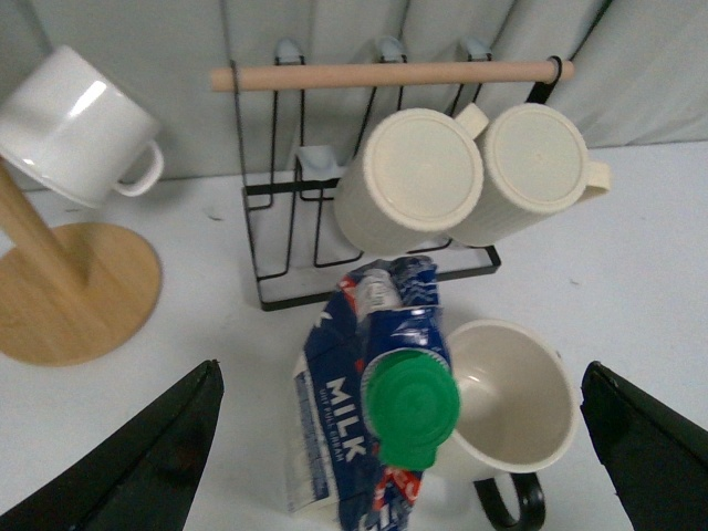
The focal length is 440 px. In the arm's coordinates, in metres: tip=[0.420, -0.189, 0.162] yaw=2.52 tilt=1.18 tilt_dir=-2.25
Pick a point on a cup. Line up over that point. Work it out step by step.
Cup: pixel (74, 133)
Spot straight below the gripper: (326, 489)
Error right in the picture ≈ -0.154 m
Error up in the picture ≈ 0.159 m
Picture right, in the arm's axes = (cos(yaw), sin(yaw)) = (cos(2.52), sin(2.52)) = (-0.813, 0.582)
Picture up, in the arm's axes = (-sin(yaw), cos(yaw)) = (-0.582, -0.813)
Move = error right * picture right + error up * picture up = -0.154 * (-0.813, 0.582) + 0.159 * (-0.582, -0.813) = (0.033, -0.219) m
New position = tip + move = (0.420, -0.189) + (0.033, -0.219) = (0.453, -0.408) m
Length of the move = sqrt(0.033^2 + (-0.219)^2) = 0.221 m
Lined up to begin with (within 0.02 m)? 0.221 >= 0.02, so no
